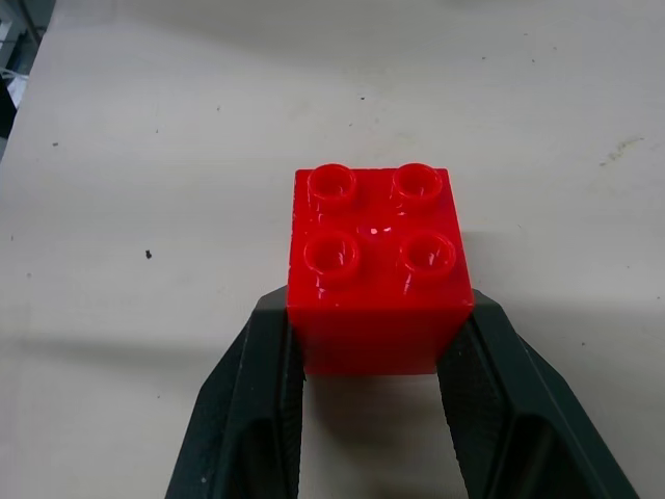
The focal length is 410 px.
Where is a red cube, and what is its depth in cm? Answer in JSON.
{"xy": [379, 295], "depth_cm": 6.9}
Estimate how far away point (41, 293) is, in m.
0.11
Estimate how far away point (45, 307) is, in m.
0.11
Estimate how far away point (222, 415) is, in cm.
6.0
